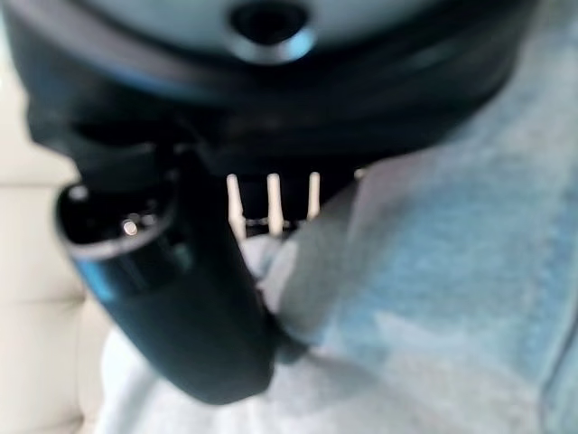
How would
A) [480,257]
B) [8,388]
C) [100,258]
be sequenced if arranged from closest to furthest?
[100,258], [480,257], [8,388]

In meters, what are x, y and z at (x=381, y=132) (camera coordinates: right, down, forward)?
(0.021, -0.021, 0.061)

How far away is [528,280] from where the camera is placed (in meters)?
0.073

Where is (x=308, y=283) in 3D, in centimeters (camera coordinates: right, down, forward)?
(0.7, 1.9, 9.3)

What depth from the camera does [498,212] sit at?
7.1 centimetres

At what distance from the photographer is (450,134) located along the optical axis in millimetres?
65

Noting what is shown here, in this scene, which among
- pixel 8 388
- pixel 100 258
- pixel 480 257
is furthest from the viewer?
pixel 8 388

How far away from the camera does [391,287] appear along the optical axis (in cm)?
8.1

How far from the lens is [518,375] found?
73 mm

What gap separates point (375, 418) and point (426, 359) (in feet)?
0.082

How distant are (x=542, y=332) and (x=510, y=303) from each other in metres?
0.012

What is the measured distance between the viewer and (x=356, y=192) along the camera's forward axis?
0.278ft

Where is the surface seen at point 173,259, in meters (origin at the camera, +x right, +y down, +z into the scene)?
(-0.024, 0.007, 0.056)

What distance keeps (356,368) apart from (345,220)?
0.047 m

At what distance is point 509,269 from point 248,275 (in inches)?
2.79

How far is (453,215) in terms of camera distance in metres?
0.074

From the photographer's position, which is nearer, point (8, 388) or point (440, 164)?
point (440, 164)

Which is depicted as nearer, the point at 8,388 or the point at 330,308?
the point at 330,308

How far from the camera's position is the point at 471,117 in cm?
6.3

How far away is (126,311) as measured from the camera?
0.058m

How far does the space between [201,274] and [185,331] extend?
0.016m

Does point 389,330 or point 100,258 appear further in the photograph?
point 389,330

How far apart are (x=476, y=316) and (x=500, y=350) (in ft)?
0.038
